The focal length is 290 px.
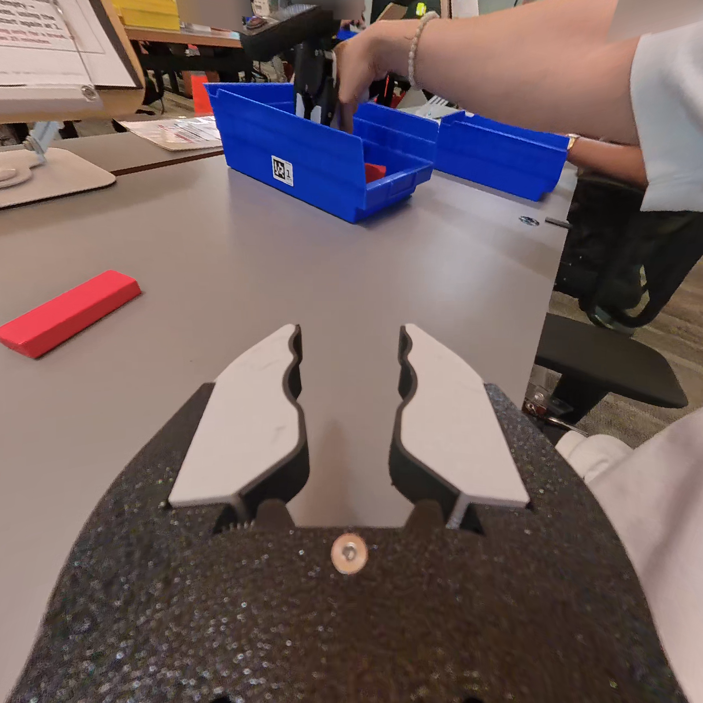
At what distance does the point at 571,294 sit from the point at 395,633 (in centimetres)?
118.2

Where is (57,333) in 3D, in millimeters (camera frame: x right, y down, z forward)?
(-213, -13, 213)

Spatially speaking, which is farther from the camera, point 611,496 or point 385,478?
point 611,496

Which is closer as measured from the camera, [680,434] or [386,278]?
[680,434]

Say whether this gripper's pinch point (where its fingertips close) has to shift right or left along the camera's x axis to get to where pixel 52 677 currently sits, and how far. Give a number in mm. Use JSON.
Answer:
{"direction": "left", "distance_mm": 40}

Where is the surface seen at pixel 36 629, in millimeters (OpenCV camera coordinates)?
(-131, 116, 123)

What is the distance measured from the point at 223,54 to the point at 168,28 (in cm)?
35.7

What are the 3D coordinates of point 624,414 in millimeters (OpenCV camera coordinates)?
(1132, 262, 1223)

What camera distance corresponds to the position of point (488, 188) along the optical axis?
2.284 ft

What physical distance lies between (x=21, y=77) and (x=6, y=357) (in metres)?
0.272

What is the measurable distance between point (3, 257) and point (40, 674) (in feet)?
1.272

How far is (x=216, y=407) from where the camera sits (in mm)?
82

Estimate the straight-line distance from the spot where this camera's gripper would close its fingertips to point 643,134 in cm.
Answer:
31.4

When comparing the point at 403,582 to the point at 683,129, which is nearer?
the point at 403,582

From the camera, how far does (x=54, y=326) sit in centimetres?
21.1

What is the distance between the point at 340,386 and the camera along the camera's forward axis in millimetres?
226

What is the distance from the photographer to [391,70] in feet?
1.213

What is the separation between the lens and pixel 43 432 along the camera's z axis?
176 mm

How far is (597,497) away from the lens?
8.77 inches

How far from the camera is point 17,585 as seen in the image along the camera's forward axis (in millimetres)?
131

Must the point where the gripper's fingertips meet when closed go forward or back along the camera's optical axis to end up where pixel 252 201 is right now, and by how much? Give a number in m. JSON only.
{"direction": "forward", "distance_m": 0.279}

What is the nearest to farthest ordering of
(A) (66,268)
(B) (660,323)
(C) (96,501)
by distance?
(C) (96,501)
(A) (66,268)
(B) (660,323)

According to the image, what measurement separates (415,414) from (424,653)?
0.157ft

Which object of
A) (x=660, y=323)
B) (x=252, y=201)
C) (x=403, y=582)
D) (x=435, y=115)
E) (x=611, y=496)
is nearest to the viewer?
(x=403, y=582)

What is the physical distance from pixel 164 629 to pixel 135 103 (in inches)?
19.93

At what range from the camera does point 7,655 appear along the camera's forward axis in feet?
0.386

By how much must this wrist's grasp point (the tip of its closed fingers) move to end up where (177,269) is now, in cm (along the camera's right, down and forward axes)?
(-17.4, -7.2, 15.4)
